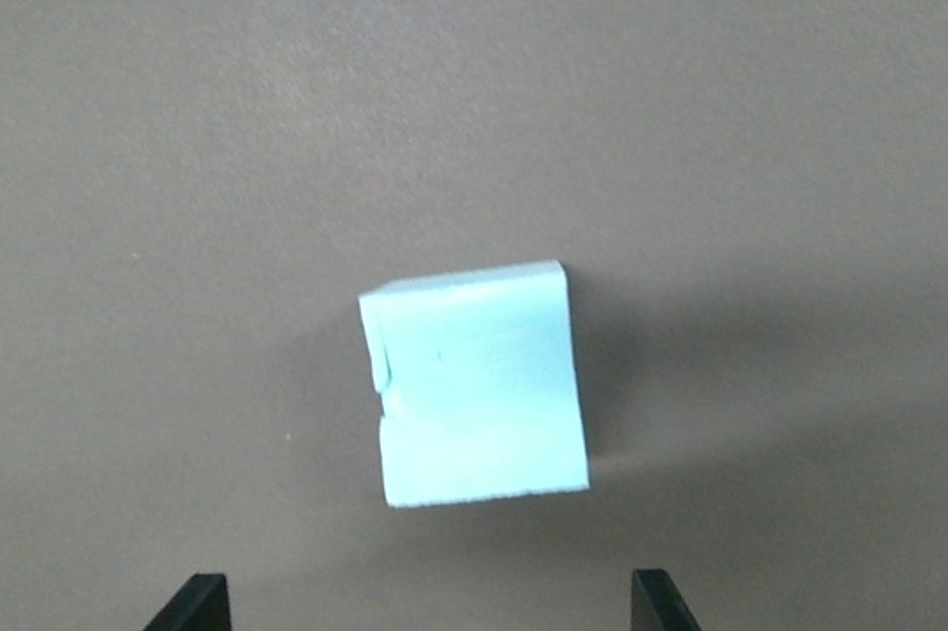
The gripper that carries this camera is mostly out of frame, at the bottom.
The remaining forward travel before the fingers are even with the blue block located at (474, 356) is 1 in.
